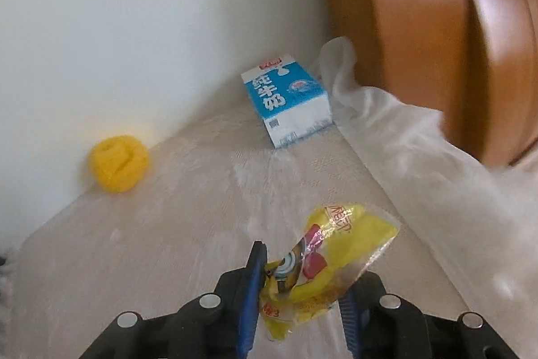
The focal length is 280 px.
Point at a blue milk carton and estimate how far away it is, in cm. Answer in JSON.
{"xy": [288, 101], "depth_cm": 21.9}
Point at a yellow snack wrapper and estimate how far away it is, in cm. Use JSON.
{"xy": [322, 267], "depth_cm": 9.2}
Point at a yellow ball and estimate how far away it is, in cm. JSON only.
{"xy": [119, 164], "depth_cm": 24.5}
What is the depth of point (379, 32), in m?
0.197
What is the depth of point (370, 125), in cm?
23.0
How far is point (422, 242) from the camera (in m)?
0.162
